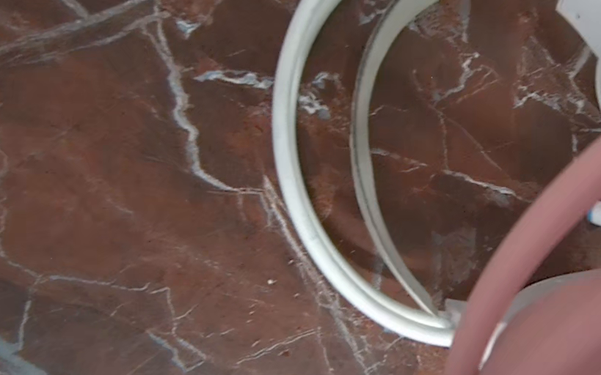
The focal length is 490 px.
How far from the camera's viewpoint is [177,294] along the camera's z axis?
227 millimetres

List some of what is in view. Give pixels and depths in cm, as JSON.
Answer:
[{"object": "white headband", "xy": [313, 124], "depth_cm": 22.9}]

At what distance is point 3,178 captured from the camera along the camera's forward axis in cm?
22.0

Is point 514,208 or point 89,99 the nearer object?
point 89,99

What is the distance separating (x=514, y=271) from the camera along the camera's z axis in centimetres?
6.4

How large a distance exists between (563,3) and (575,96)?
0.052m

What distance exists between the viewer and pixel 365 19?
0.753 feet

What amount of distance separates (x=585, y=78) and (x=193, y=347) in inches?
9.11

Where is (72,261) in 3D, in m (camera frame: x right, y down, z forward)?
(-0.081, 0.026, 0.223)

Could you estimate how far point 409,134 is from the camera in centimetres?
23.4

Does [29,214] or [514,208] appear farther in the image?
[514,208]

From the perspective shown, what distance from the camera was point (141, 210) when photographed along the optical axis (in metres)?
0.224

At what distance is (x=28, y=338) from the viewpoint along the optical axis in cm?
22.3

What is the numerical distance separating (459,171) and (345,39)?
0.267 feet

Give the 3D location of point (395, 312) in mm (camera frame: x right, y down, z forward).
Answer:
(38, 46, 194)

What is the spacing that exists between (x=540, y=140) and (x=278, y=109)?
0.474ft

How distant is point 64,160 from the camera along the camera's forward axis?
0.221 meters
